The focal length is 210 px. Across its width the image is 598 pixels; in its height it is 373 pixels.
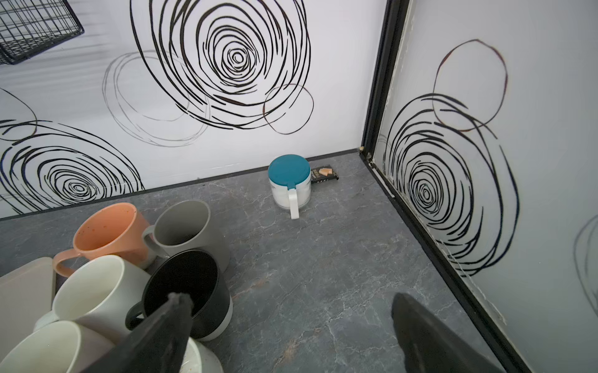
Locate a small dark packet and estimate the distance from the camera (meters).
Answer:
[325,174], 0.492 meters

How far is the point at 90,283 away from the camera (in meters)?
0.304

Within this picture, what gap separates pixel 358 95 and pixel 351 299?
0.419m

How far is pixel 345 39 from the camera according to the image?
0.426m

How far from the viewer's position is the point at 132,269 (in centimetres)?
30.0

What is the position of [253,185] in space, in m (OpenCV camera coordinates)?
(-0.092, 0.000, 0.507)

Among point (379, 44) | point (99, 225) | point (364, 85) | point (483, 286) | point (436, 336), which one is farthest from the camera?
point (364, 85)

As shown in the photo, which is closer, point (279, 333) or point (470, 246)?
point (279, 333)

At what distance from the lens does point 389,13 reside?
39.6 cm

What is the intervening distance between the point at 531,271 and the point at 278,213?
379 millimetres

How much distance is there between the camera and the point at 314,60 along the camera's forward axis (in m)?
0.442

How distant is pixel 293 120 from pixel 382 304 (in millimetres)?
401

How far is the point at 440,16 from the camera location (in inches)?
12.81

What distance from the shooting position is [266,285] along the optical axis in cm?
34.2

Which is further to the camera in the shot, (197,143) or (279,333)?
(197,143)

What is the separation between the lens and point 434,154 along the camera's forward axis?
38.4cm

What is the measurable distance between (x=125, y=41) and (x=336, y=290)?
0.542 m

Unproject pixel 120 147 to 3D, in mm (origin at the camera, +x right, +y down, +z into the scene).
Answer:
(-401, -83, 488)

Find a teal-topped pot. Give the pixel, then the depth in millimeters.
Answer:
(289, 174), 402 millimeters
